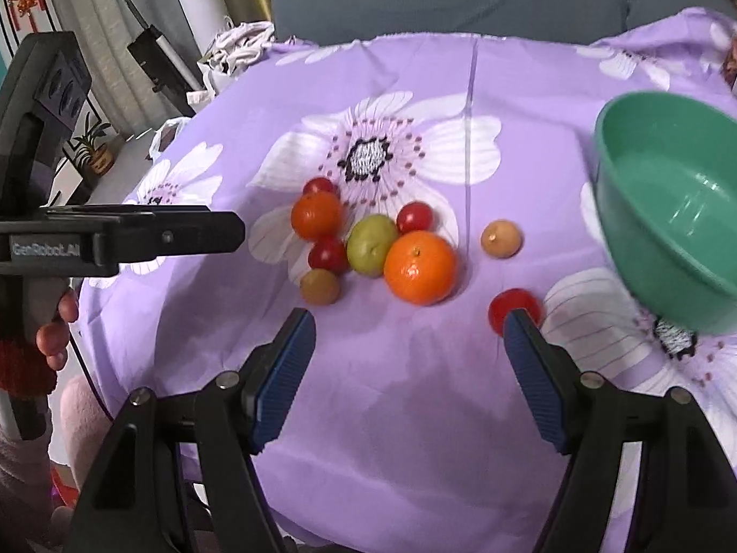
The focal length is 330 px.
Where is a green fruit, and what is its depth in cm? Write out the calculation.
Pixel: (371, 238)
Edges: (358, 272), (383, 214)
Size in pixels = √((383 − 358)² + (272 − 214)²) = 63 px
Physical size ≈ 4.3 cm
Depth = focal length × physical size / size in pixels = 330 × 4.3 / 63 = 22.5 cm
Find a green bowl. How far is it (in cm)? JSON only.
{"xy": [681, 201], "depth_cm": 21.8}
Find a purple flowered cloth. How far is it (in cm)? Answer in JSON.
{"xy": [410, 451], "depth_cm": 13.2}
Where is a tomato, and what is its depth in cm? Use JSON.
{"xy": [514, 298], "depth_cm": 17.3}
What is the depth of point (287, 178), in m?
0.288
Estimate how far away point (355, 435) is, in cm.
13.9
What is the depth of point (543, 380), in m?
0.078
